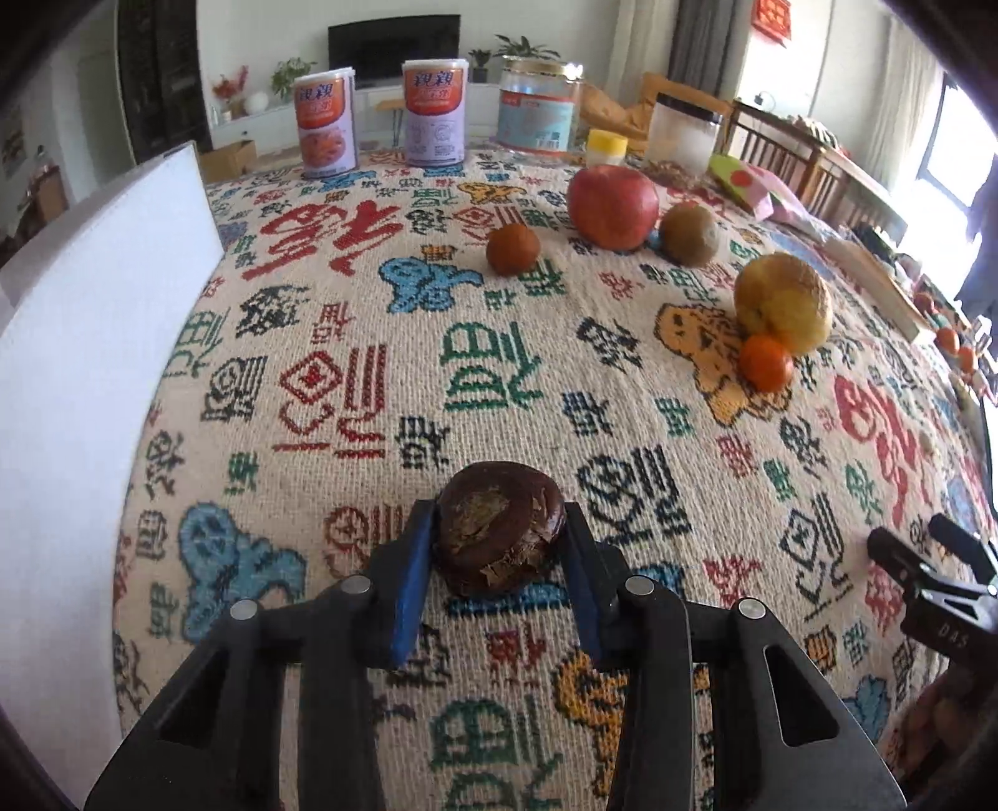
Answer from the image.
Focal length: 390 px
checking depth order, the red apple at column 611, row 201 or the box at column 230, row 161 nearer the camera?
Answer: I'd say the red apple.
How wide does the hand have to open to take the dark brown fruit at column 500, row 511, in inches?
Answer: Around 1.3 inches, I'd say.
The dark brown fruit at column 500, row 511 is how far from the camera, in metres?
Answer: Roughly 0.105 metres from the viewpoint.
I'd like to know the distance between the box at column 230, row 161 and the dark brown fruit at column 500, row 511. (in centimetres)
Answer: About 272.7 centimetres, straight-line.
